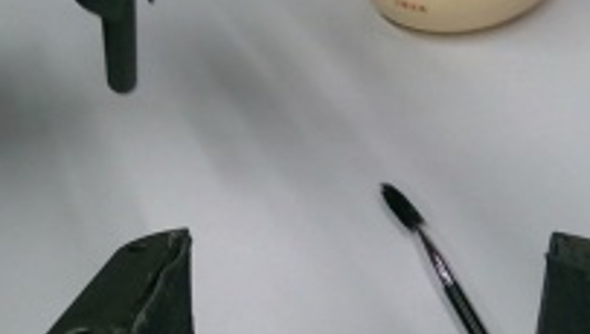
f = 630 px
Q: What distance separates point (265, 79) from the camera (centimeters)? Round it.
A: about 34 cm
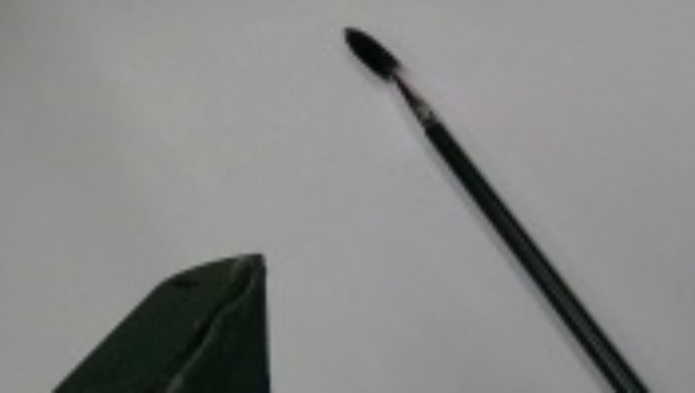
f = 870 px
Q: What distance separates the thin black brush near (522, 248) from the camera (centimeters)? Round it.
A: about 21 cm
